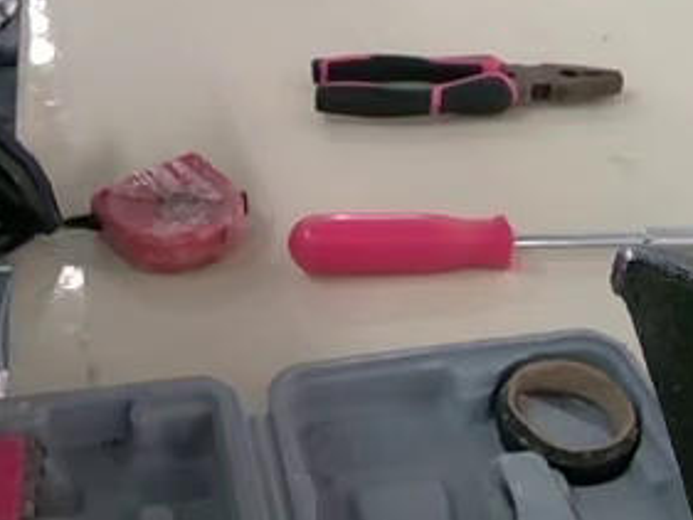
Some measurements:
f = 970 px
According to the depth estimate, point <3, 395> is 299 mm from the camera.
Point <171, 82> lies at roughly 508 mm from the camera.
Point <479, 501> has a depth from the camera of 283 mm.
